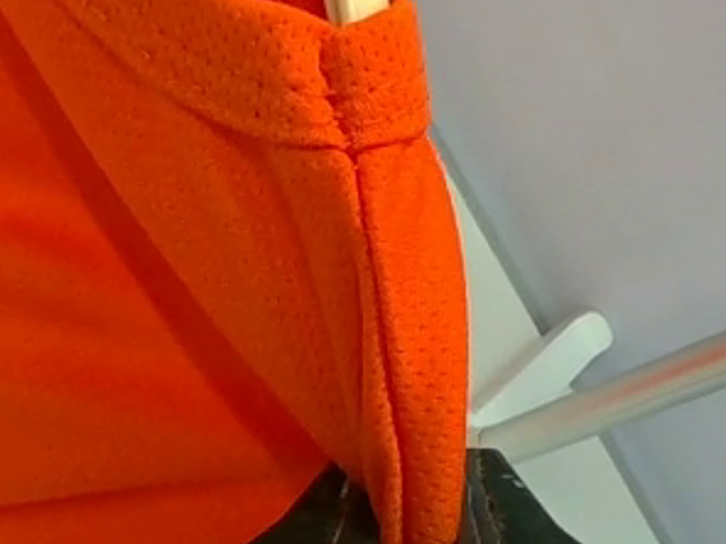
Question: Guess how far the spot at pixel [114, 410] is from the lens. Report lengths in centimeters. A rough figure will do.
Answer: 15 cm

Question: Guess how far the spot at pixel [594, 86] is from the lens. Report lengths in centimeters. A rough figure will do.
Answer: 59 cm

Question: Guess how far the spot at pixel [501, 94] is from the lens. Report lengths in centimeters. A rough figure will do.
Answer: 63 cm

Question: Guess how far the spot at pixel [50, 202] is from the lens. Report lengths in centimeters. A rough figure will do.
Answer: 15 cm

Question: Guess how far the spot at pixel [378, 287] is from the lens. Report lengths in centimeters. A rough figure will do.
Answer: 10 cm

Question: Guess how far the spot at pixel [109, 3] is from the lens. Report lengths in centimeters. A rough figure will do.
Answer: 11 cm

